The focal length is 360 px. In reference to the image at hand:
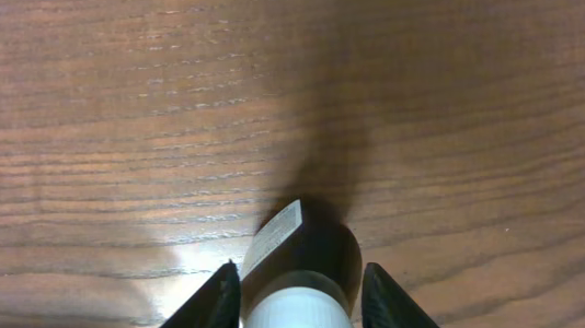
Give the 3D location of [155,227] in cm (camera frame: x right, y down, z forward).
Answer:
(-7.2, 3.3, 18.7)

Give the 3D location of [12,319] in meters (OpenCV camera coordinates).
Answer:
(-0.150, 0.083, 0.193)

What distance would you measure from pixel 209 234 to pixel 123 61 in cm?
9.9

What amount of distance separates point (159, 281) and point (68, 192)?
66 mm

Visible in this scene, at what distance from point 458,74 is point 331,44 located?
0.067 m

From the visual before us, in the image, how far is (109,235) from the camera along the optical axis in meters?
0.188

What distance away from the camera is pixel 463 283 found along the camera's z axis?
0.186 metres

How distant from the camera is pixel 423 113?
180 millimetres

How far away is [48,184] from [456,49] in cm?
22.1

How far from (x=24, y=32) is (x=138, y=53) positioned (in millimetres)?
58

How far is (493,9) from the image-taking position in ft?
0.575

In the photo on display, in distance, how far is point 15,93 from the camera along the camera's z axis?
0.183 m

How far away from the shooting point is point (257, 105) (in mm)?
181

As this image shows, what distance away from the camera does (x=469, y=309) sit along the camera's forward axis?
187 mm

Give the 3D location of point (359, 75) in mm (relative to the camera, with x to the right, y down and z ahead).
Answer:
(34, -45, 179)

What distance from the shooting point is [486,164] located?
0.595 feet

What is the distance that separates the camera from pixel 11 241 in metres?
0.189

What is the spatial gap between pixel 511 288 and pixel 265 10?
0.637 feet
